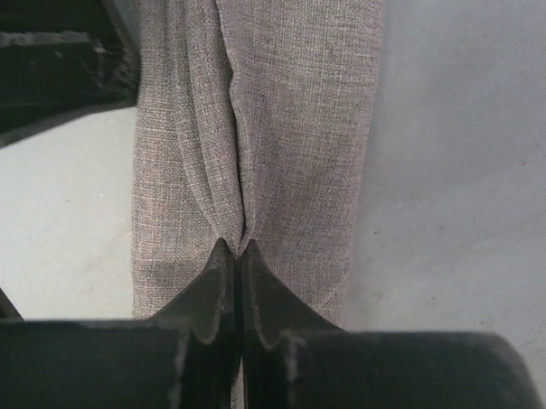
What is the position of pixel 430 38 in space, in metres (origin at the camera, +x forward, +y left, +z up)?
(0.154, -0.061, 0.064)

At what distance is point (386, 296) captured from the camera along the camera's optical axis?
0.18m

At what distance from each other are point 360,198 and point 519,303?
0.10 meters

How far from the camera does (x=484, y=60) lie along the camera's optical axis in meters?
0.16

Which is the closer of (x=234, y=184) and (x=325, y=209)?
(x=234, y=184)

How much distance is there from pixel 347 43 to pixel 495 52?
0.207 ft

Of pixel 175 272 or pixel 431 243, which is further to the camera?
pixel 431 243

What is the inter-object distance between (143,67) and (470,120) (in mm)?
130

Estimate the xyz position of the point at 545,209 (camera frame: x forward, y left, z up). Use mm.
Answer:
(180, -119, -2)

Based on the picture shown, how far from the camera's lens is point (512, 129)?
0.551ft

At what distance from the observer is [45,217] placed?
155mm

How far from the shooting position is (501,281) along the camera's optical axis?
0.19m

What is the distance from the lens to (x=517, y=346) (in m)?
0.20

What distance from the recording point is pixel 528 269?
187 millimetres

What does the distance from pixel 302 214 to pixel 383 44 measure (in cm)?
7.3

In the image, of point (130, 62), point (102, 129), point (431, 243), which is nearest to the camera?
point (130, 62)

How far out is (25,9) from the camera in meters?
0.09

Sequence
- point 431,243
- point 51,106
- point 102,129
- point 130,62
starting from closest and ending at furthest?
point 51,106
point 130,62
point 102,129
point 431,243

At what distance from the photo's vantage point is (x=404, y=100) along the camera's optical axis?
15.9 centimetres

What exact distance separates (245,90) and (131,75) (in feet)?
0.13

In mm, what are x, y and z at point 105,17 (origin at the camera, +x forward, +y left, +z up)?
(108, 48, 54)

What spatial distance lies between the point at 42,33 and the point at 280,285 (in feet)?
0.29

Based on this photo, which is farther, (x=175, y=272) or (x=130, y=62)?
(x=175, y=272)
